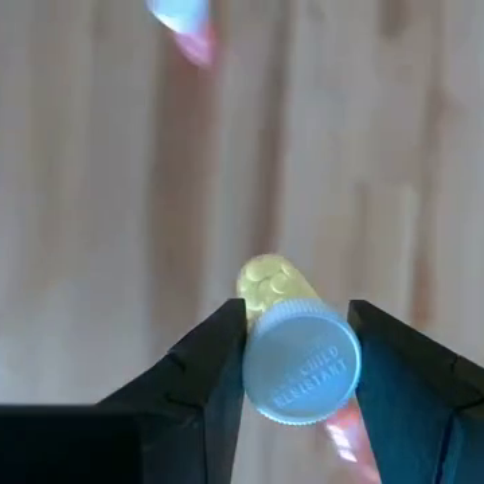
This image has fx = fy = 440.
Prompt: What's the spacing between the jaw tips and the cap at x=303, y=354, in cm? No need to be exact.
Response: 2 cm

